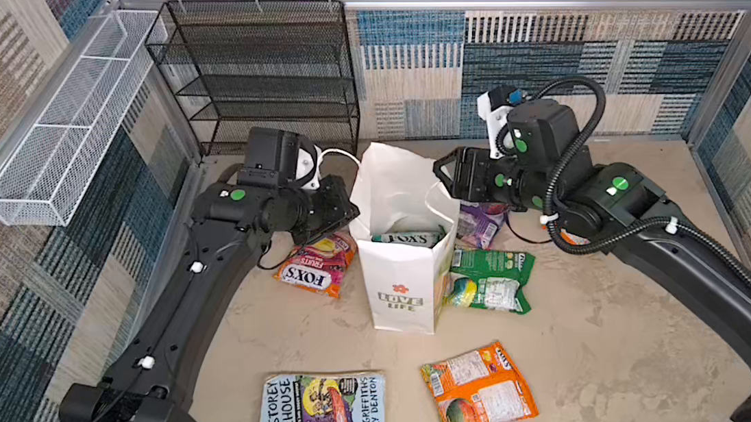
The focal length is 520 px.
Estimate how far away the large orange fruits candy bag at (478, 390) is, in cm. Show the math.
Opposite edges: (436, 405), (521, 376)
Physical size ≈ 14.6 cm
Apparent size = √((521 - 436)² + (405 - 376)²) = 90 px
Depth = focal length · physical size / apparent size = 520 · 14.6 / 90 = 84.4 cm
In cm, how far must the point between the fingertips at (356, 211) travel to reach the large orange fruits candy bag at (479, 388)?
34.8
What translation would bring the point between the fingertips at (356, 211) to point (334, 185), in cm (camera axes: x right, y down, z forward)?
-1.6, -3.8, -10.1
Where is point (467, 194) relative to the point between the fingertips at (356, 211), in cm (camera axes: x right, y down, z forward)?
15.8, -2.7, -17.6
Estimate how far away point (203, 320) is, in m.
0.48
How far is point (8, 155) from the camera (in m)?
0.68
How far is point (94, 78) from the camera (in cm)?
86.6
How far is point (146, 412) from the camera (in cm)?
40.4
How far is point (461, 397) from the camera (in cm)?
82.9
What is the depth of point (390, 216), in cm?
101.9
